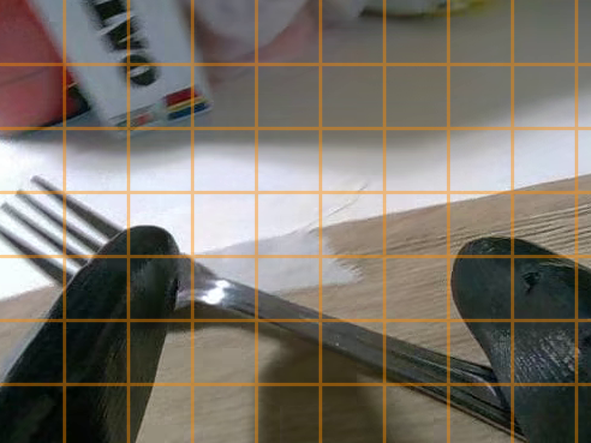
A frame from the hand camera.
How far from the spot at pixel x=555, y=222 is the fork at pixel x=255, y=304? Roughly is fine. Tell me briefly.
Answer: Roughly 77 millimetres.
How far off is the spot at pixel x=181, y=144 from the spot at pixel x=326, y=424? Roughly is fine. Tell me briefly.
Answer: My estimate is 124 millimetres.
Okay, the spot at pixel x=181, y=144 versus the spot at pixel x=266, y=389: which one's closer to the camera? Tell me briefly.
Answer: The closer one is the spot at pixel x=266, y=389.
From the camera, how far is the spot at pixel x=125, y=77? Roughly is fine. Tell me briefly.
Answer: Maybe 190 millimetres.
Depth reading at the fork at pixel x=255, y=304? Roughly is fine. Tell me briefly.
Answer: I'd say 121 millimetres.
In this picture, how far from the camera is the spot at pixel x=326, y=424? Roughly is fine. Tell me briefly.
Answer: Somewhere near 97 millimetres.
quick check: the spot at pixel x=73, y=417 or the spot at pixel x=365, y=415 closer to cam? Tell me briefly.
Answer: The spot at pixel x=73, y=417, it seems.
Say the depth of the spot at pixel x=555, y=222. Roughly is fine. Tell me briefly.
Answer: It's about 120 millimetres away.
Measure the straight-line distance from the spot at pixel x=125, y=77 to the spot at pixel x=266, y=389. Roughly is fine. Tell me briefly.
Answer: Straight line: 141 millimetres.
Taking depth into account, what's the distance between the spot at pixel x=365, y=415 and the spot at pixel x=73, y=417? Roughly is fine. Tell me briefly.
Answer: 59 millimetres
